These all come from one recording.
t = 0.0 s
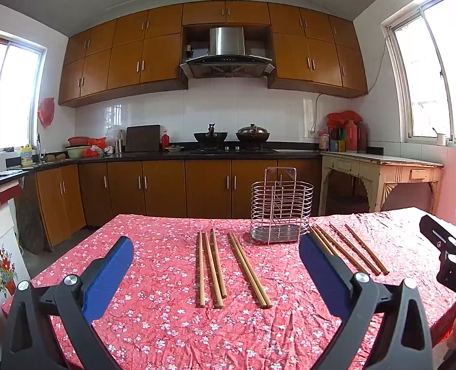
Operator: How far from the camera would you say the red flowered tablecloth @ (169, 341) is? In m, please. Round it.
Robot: Somewhere near 0.2 metres.
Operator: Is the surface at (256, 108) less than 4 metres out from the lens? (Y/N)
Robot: Y
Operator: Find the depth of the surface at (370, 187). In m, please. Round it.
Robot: 0.9 metres from the camera.
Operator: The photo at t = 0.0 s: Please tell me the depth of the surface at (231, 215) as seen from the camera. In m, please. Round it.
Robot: About 1.7 metres.
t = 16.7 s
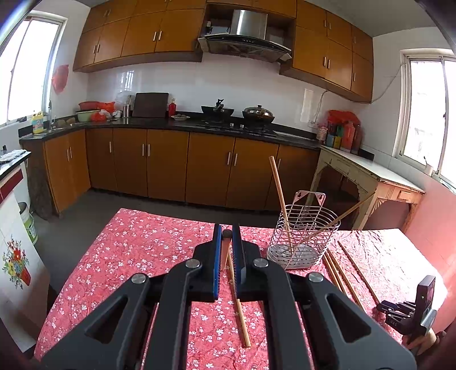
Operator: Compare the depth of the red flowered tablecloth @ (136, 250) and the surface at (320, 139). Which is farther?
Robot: The surface at (320, 139).
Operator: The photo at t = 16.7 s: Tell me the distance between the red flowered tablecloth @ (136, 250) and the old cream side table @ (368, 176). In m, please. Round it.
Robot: Close to 1.1 metres.
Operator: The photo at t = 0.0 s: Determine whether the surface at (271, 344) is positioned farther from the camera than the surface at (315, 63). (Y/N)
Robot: N
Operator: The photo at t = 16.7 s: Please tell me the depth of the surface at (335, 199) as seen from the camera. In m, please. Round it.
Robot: 1.2 metres from the camera.
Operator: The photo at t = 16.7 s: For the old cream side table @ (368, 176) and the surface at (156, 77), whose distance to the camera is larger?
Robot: The surface at (156, 77), it's more distant.
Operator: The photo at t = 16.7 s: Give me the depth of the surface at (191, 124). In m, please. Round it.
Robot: 1.5 metres or so.
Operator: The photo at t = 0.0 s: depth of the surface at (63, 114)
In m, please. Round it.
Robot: 1.8 metres.
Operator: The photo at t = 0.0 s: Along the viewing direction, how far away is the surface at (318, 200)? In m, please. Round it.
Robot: That's 1.7 metres.
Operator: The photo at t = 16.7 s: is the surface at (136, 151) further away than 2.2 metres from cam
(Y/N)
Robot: N
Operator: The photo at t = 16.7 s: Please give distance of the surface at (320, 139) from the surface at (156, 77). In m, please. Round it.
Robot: Roughly 2.1 metres.
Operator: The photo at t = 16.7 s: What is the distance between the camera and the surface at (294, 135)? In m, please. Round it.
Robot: Maybe 1.9 metres.
